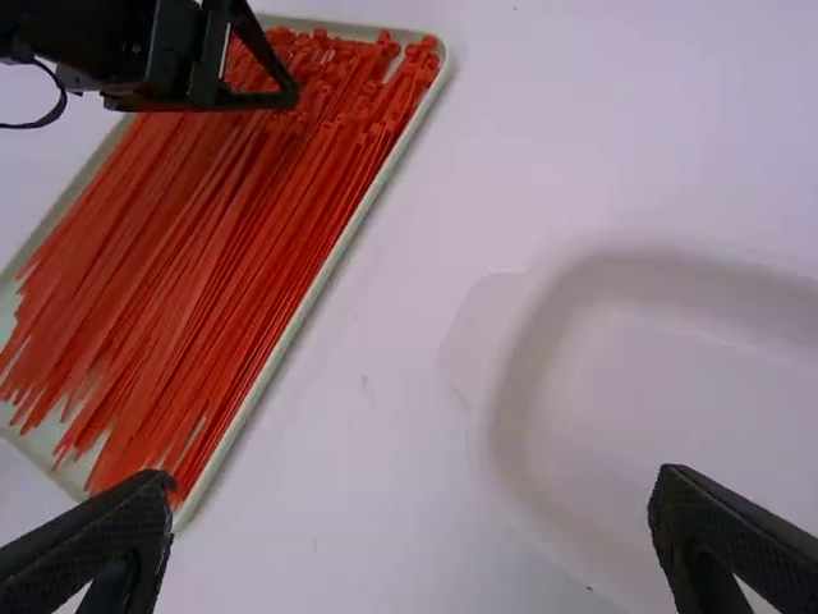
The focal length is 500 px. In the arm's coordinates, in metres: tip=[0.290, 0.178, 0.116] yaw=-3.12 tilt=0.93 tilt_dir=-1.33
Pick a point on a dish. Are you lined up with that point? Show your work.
Dish: at (639, 385)
Spot straight below the gripper: (509, 529)
Offset right in the picture ~ 0.066 m
Offset up in the picture ~ 0.061 m
Picture right, in the arm's axes = (cos(yaw), sin(yaw)) = (cos(-3.12), sin(-3.12)) = (-1.000, -0.022)
Picture up, in the arm's axes = (-sin(yaw), cos(yaw)) = (0.022, -1.000)
Move = offset right * picture right + offset up * picture up = 0.066 * (-1.000, -0.022) + 0.061 * (0.022, -1.000) = (-0.065, -0.062) m
Target = tip + move = (0.290, 0.178) + (-0.065, -0.062) = (0.225, 0.116) m
Distance to move = sqrt((-0.065)**2 + (-0.062)**2) = 0.090 m
Lined up (within 0.02 m)? 0.090 >= 0.02, so no
